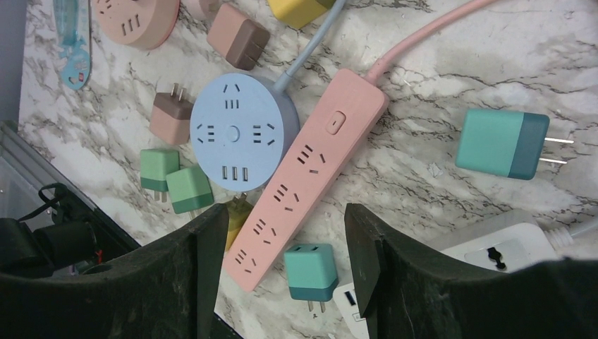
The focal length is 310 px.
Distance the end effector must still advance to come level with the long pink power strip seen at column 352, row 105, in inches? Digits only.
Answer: 4.0
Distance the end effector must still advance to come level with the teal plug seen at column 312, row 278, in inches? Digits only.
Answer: 0.7
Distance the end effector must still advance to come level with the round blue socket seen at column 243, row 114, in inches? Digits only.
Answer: 5.2
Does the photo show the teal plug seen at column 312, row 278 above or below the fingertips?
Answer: below
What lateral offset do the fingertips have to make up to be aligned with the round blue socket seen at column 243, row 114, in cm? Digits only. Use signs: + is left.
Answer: 4.3
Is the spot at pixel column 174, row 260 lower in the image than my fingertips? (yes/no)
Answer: yes
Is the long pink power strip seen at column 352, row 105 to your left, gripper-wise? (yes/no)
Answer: no
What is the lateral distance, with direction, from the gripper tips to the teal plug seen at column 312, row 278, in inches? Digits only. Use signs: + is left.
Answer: -0.7
